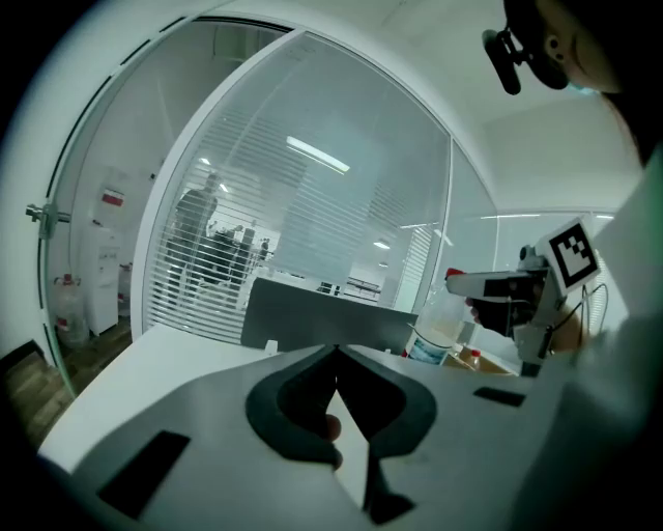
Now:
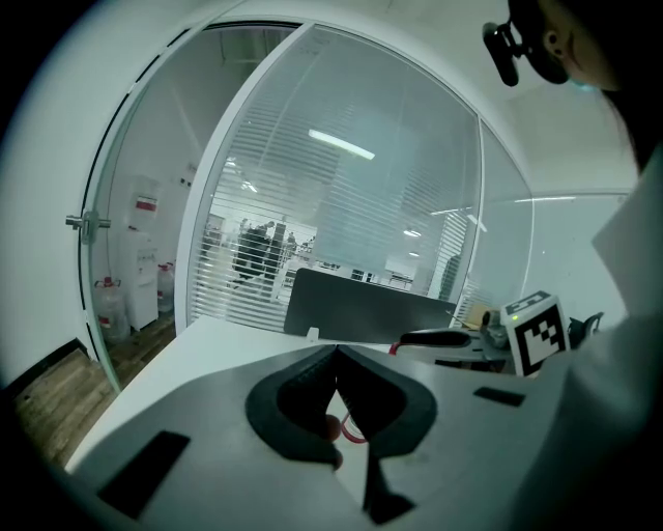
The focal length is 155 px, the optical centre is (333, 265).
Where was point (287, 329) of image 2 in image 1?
[244, 341]
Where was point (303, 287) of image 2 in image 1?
[262, 298]
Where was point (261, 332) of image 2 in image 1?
[219, 343]
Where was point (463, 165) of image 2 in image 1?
[431, 182]
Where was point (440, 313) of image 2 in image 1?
[403, 326]
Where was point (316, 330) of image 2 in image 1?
[275, 343]
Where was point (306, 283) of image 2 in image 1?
[266, 294]
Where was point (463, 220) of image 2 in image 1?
[429, 234]
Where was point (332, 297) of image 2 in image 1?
[290, 308]
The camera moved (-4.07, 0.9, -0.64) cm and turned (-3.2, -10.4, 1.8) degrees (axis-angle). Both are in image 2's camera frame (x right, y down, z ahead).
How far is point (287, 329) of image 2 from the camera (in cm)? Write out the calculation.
Match in image 1: (244, 341)
Lens distortion: too large to triangulate
Estimated depth ≈ 50.2 cm
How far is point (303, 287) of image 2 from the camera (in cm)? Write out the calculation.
Match in image 1: (262, 298)
Lens distortion: small
With the camera's turn undone = (262, 298) rotated by (3.2, 10.4, -1.8) degrees = (295, 289)
Disparity in x = 295 - 303 = -8 px, too small to triangulate
Estimated depth ≈ 49.4 cm
